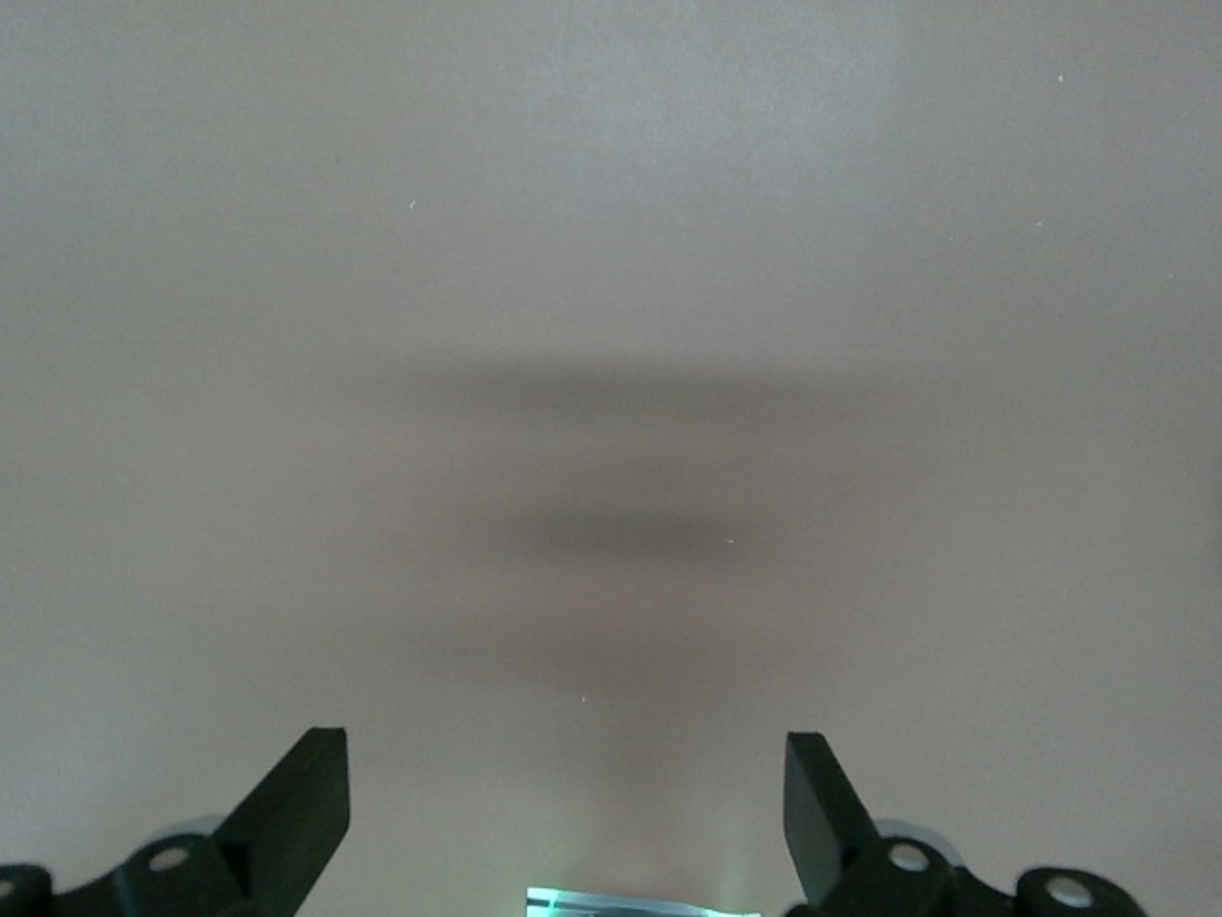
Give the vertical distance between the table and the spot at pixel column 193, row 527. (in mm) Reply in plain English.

It's 0 millimeters up.

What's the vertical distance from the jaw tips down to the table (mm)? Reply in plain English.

I'd estimate 323 millimeters.

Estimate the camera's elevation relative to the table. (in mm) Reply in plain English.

It's 458 millimeters up.

